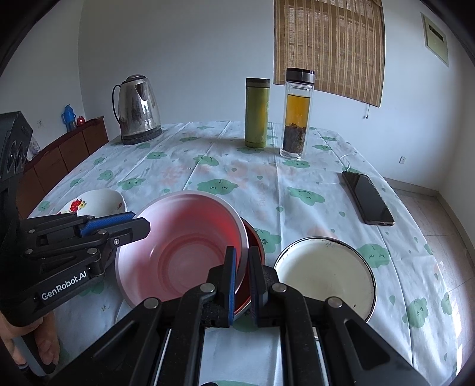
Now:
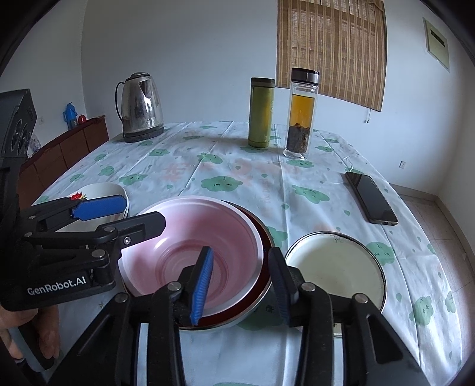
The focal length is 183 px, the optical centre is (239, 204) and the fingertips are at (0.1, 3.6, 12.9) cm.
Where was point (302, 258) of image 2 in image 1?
[294, 262]
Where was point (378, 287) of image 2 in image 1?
[368, 292]
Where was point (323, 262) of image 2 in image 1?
[315, 267]
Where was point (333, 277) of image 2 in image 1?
[324, 281]
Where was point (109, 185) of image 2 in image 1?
[107, 191]
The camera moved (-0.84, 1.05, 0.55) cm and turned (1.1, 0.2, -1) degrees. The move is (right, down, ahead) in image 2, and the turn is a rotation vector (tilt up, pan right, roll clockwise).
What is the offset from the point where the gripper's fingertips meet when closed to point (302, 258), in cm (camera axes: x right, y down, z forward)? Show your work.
In image 1: (294, 262)
Lens distortion: too large to triangulate
Estimated depth ≈ 16.5 cm
Right of the camera ≈ 6.1 cm
Down from the camera ≈ 5.2 cm
From the fingertips = (right, down, depth) − fingertips = (6.1, 5.2, 16.5) − (0.1, 3.6, 12.9) = (6.0, 1.6, 3.6) cm
Between the fingers? no
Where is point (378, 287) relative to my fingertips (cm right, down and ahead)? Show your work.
In image 1: (368, 292)
Lens distortion: too large to triangulate
Estimated depth ≈ 11.9 cm
Right of the camera ≈ 12.8 cm
Down from the camera ≈ 7.7 cm
From the fingertips = (right, down, depth) − fingertips = (12.8, 7.7, 11.9) − (0.1, 3.6, 12.9) = (12.7, 4.1, -1.0) cm
Between the fingers? no
